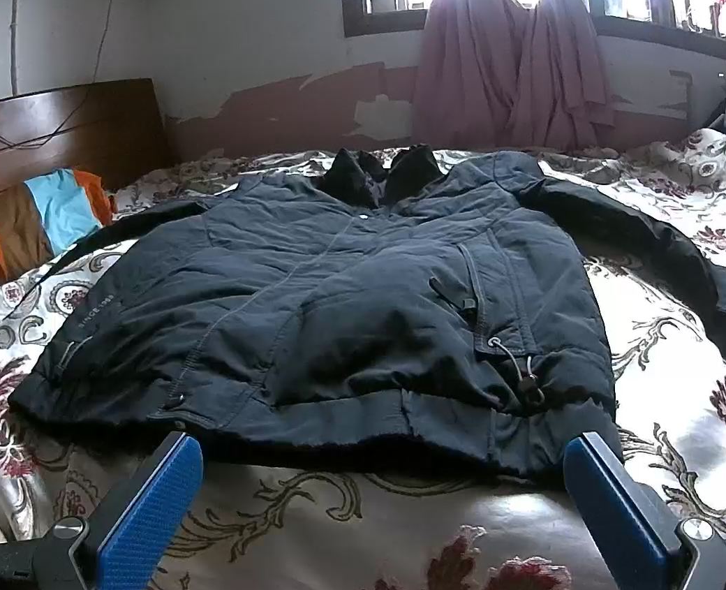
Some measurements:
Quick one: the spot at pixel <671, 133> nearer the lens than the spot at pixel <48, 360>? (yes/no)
No
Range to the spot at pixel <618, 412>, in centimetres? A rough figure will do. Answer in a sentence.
The image puts the spot at pixel <618, 412> at a depth of 21 centimetres.
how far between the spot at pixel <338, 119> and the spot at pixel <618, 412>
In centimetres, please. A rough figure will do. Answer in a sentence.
In the real scene, the spot at pixel <338, 119> and the spot at pixel <618, 412> are separated by 146 centimetres, point to point.
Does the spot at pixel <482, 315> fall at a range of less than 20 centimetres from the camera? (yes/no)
No
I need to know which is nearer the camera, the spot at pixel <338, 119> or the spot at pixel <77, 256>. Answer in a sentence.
Weighing the spot at pixel <338, 119> against the spot at pixel <77, 256> for camera distance, the nearer is the spot at pixel <77, 256>.
